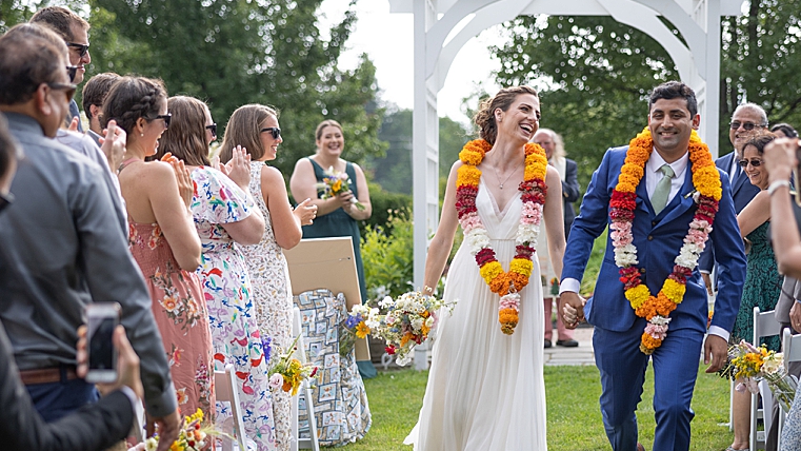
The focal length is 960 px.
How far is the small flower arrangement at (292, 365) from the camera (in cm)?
507.4
